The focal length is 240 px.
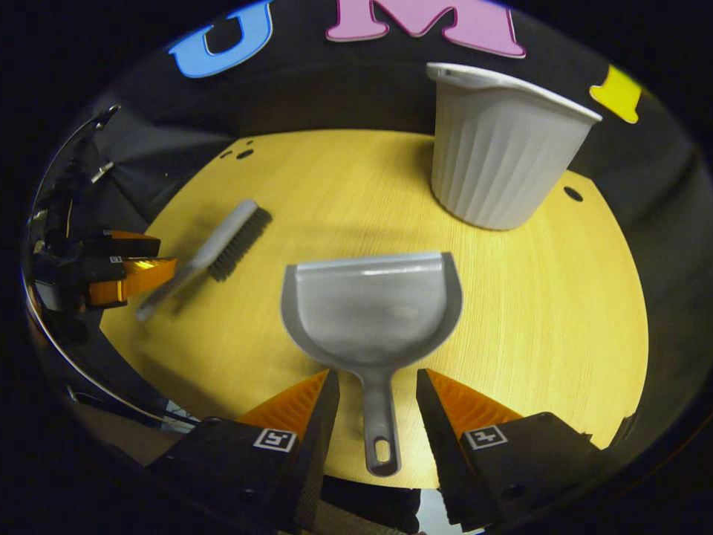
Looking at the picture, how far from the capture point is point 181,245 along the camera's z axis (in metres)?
0.37

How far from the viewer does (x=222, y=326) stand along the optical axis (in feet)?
0.92

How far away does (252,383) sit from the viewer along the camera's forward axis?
235 mm

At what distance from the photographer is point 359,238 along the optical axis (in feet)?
1.06

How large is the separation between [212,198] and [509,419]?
587 millimetres

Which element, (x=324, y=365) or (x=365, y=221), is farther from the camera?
(x=365, y=221)

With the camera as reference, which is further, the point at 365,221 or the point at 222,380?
the point at 365,221

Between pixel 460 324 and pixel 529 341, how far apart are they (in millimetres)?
94

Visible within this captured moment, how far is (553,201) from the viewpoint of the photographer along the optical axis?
32.1 cm

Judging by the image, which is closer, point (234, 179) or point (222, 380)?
point (222, 380)

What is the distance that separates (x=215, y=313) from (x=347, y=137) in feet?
1.63

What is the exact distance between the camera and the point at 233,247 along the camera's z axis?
31.5 centimetres

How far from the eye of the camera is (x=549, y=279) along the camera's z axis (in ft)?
0.81

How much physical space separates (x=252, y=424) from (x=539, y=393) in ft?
0.94

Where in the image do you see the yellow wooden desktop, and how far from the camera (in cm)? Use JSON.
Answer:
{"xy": [549, 298], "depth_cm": 23.4}

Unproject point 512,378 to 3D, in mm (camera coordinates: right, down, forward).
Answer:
(171, 140, 193)

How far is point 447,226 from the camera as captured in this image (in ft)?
1.04

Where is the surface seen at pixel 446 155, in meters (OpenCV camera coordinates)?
(0.106, -0.154, 0.242)
